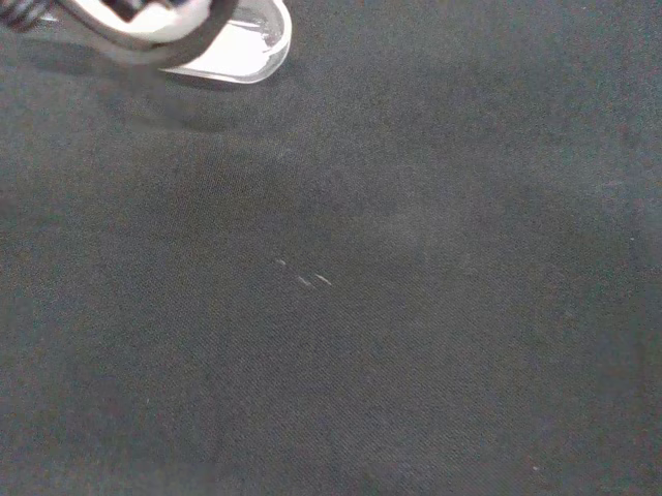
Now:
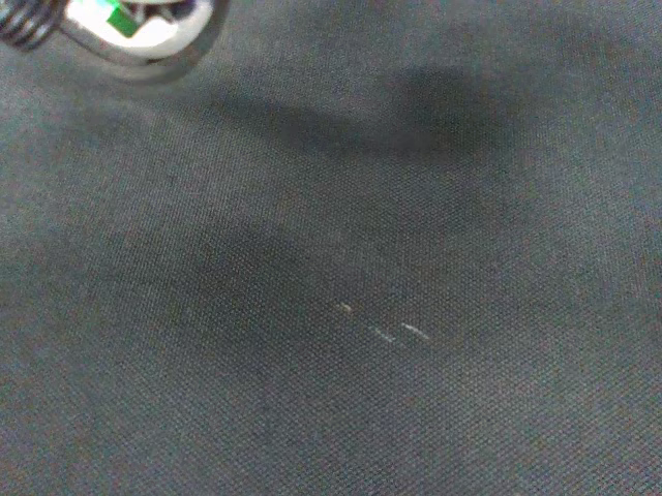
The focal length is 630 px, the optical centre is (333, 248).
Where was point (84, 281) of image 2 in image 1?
[118, 233]
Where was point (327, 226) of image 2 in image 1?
[279, 206]
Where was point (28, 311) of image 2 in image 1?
[83, 250]
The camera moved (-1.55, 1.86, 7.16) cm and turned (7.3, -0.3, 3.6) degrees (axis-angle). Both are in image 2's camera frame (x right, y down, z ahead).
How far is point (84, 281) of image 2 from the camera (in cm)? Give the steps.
In image 1: (118, 233)
Lens distortion: small
With the camera's turn undone = (118, 233) rotated by (-7.3, 0.3, -3.6) degrees = (122, 327)
Shift in y = 327 − 281 = 46 px
Pixels from centre = 327 − 248 = 79 px
Depth = (focal length × move down − pixels from centre × move ahead) / shift = (630 × 1.86 − 79 × 7.16) / 46 = (1171.8 − 565.64) / 46 = 606.16 / 46 = 13.2 cm
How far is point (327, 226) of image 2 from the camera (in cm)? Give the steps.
In image 1: (279, 206)
Lens distortion: small
With the camera's turn undone = (279, 206) rotated by (-7.3, 0.3, -3.6) degrees = (282, 290)
Shift in y = 290 − 226 = 64 px
Pixels from centre = 290 − 248 = 42 px
Depth = (focal length × move down − pixels from centre × move ahead) / shift = (630 × 1.86 − 42 × 7.16) / 64 = (1171.8 − 300.72) / 64 = 871.08 / 64 = 13.6 cm
